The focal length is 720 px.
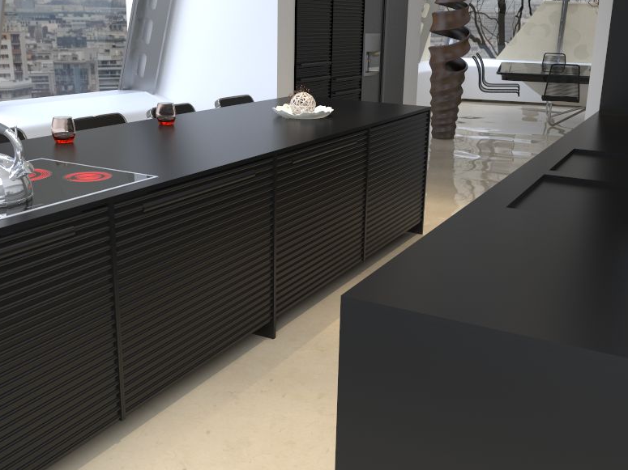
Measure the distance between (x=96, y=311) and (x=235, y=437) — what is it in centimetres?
66

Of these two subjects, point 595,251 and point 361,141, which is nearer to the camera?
point 595,251

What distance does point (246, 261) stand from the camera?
2.94 meters

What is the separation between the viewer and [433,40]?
12.3 meters

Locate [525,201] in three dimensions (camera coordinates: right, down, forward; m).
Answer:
(0.69, -0.11, 2.32)

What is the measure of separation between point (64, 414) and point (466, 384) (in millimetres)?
1328

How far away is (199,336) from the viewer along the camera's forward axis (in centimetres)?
273

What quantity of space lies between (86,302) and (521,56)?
1180 cm

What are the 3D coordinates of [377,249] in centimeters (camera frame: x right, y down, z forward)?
(37, 8, 418)

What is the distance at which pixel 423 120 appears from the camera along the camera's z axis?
4.52 meters

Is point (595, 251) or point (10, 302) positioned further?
point (10, 302)

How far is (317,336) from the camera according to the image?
3.27m

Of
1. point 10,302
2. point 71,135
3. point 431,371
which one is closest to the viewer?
point 431,371

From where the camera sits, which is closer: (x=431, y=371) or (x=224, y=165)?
(x=431, y=371)

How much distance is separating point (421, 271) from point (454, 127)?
7.30 m

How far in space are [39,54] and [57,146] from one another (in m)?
2.76

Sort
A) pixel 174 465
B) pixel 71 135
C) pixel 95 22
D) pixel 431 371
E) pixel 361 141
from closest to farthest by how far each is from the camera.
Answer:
1. pixel 431 371
2. pixel 174 465
3. pixel 71 135
4. pixel 361 141
5. pixel 95 22

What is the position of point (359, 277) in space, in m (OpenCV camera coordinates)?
(0.25, 0.24, 4.00)

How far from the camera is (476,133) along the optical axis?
9160mm

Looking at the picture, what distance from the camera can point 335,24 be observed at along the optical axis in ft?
20.5

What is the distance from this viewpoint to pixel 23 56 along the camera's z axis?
17.2 feet

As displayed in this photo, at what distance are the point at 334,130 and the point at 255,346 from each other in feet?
3.70

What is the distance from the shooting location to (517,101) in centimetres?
1286
